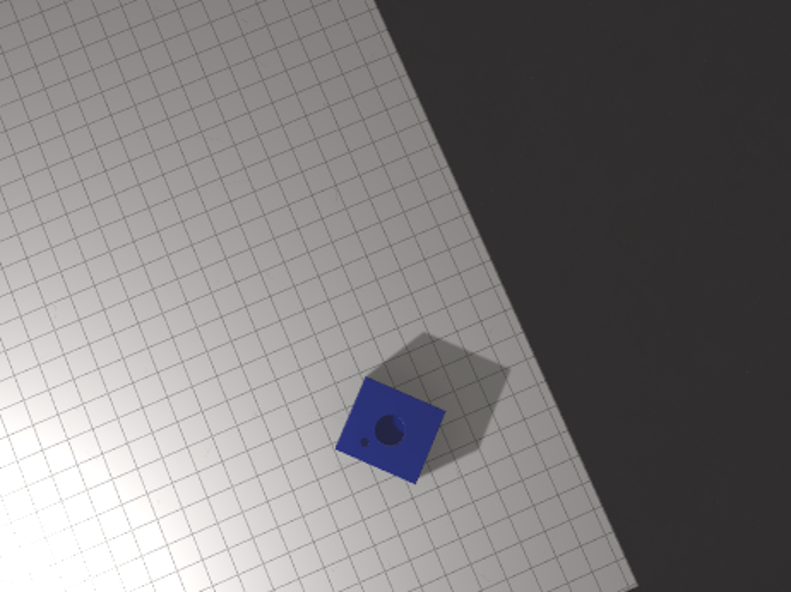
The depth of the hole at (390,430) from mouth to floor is 0.010 metres.
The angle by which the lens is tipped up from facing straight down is 7 degrees.
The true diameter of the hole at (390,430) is 0.031 metres.
